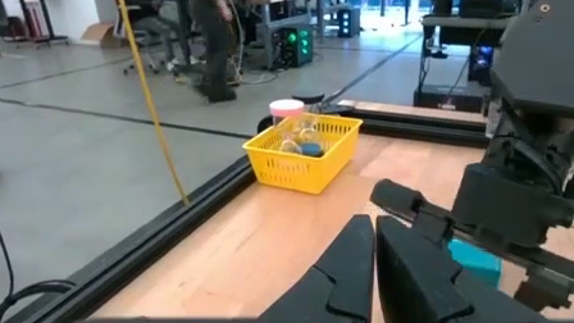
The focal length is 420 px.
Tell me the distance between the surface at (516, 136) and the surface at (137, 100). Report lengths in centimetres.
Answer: 390.4 cm.
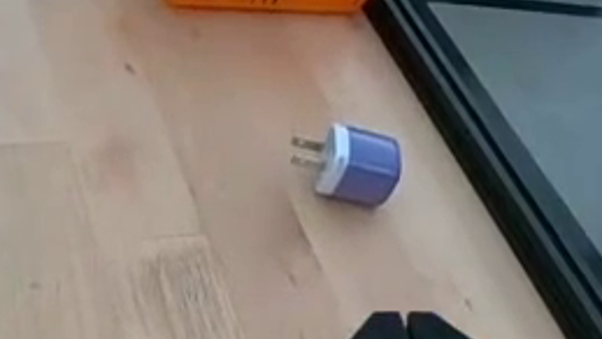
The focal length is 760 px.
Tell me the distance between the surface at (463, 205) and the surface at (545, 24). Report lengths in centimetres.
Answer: 222.9 cm.
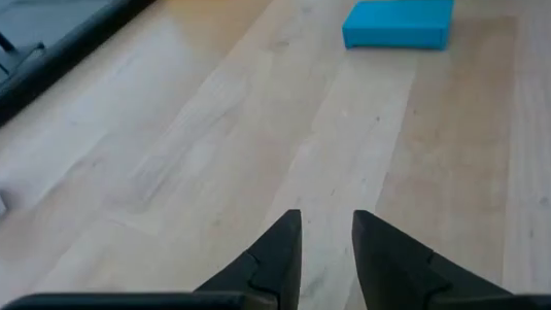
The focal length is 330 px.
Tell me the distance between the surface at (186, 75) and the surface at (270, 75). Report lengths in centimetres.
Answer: 7.0 cm.
